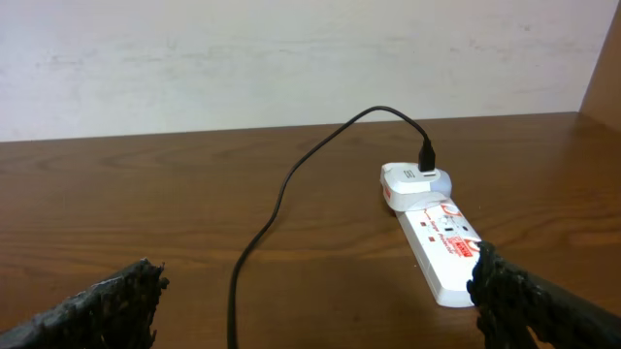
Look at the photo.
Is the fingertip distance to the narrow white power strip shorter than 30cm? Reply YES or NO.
YES.

